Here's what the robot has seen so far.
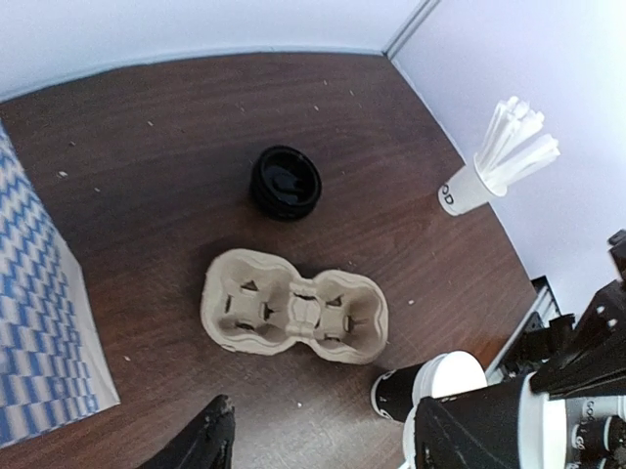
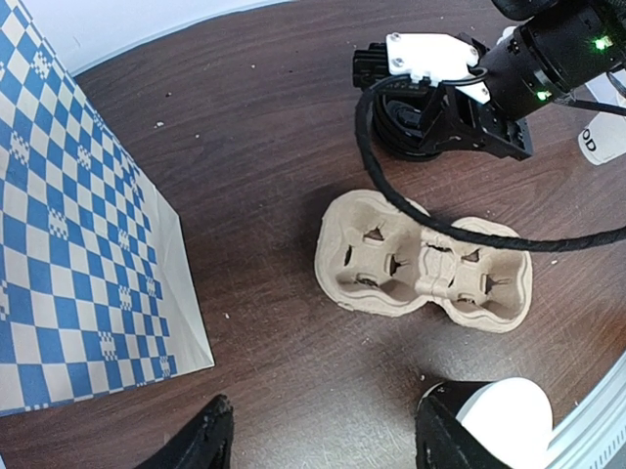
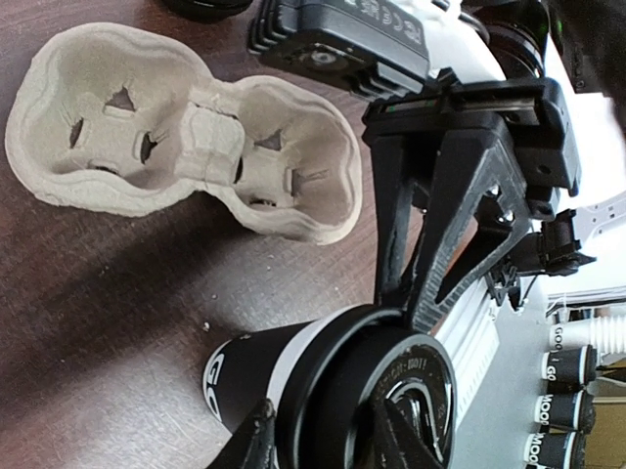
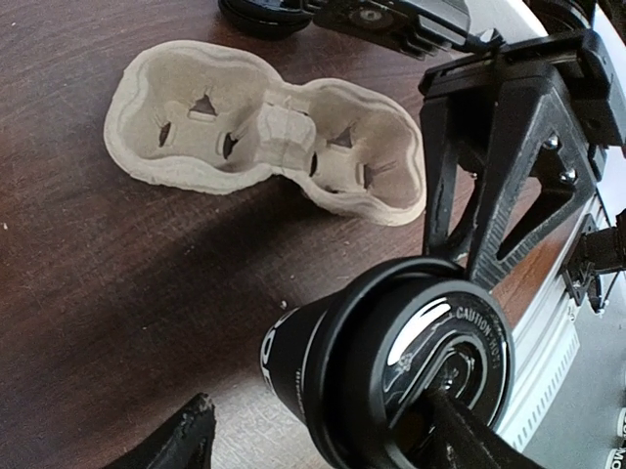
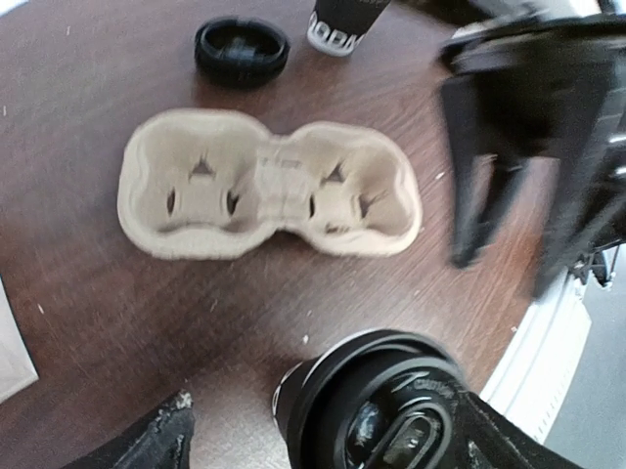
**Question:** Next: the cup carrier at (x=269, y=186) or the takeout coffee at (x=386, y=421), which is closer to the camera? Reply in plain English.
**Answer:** It looks like the takeout coffee is nearer.

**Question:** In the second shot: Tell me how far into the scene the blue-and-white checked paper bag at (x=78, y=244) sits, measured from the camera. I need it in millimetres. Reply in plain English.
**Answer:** About 110 millimetres.

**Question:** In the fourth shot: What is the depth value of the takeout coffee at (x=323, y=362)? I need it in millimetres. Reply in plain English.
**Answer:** Estimated at 91 millimetres.

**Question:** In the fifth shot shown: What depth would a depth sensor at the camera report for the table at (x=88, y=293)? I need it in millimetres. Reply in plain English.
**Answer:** It's roughly 187 millimetres from the lens.

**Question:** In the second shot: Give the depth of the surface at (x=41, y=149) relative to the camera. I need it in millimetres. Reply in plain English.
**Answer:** The depth is 95 millimetres.

